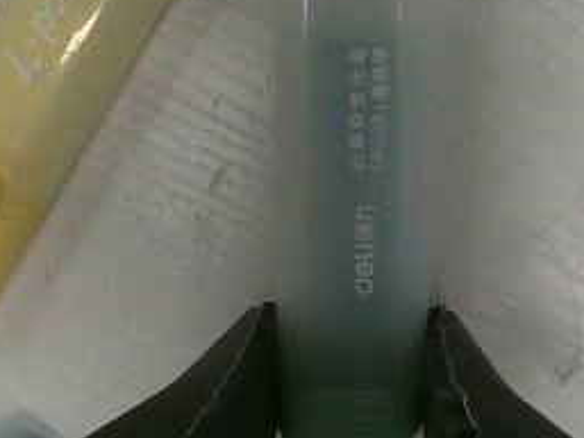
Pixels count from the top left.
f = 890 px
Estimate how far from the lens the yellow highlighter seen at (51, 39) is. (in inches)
5.0 inches

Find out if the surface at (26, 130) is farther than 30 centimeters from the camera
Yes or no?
no

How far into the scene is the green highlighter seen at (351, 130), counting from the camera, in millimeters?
125 millimeters

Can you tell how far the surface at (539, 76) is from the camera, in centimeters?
13.1 centimeters

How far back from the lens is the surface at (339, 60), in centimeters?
12.2 centimeters

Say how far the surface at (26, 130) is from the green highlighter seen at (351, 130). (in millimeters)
46 millimeters

